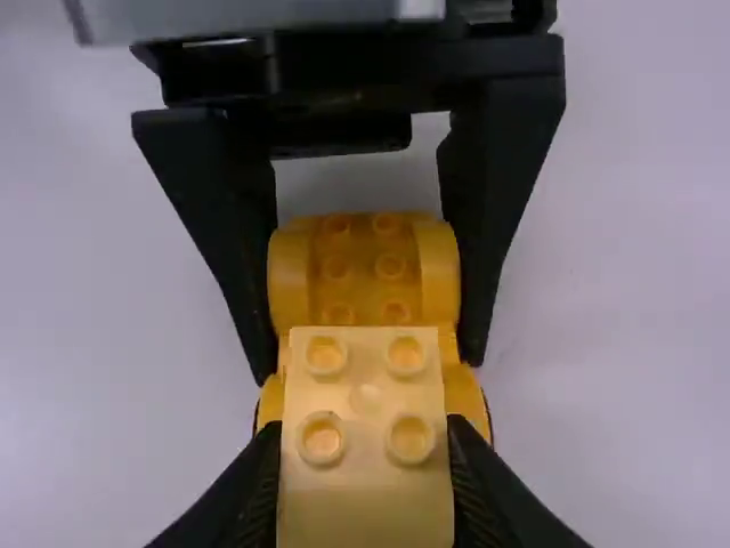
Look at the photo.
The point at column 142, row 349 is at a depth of 15cm.
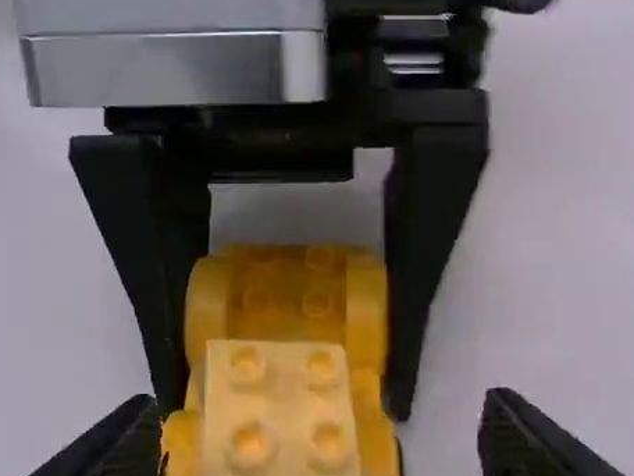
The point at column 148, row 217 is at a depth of 13cm.
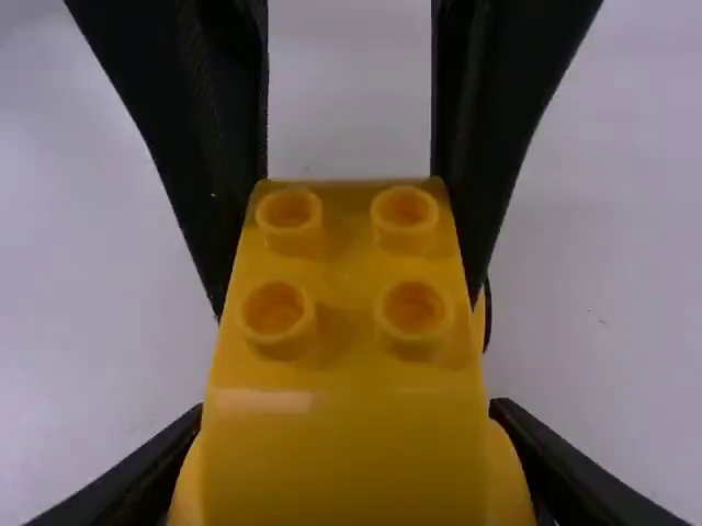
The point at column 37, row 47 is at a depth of 24cm.
